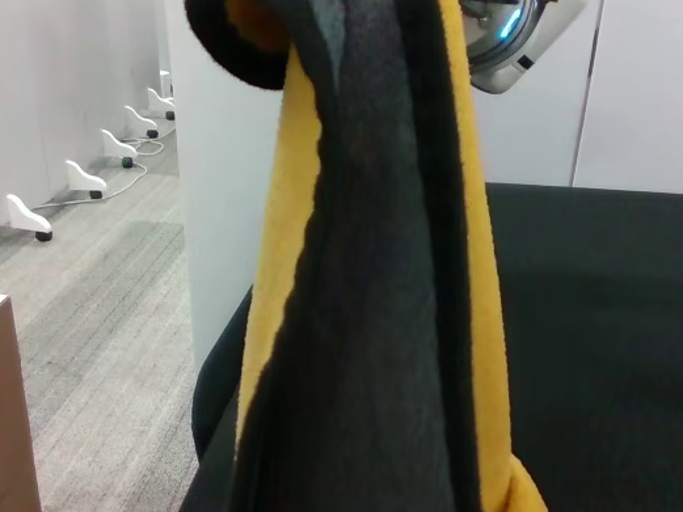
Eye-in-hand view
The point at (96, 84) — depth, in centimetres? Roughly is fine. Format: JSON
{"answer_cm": 315}

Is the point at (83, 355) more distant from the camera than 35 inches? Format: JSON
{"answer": true}

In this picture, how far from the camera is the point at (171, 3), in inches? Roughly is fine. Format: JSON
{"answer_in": 30}

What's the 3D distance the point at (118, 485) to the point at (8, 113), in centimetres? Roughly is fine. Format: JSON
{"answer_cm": 151}

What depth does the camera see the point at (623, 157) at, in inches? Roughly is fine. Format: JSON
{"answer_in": 31}

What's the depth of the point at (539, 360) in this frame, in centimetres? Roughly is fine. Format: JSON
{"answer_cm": 48}

